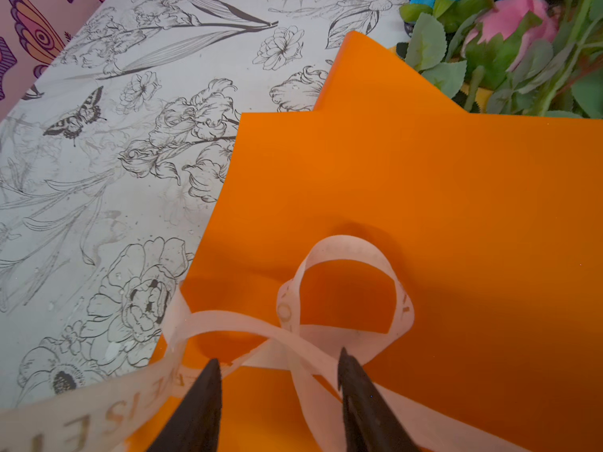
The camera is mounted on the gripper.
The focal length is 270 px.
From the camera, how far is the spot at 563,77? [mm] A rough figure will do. 163 millimetres.
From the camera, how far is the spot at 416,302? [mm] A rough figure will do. 154 millimetres.
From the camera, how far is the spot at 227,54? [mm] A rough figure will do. 306 millimetres.
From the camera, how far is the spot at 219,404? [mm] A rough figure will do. 89 millimetres.
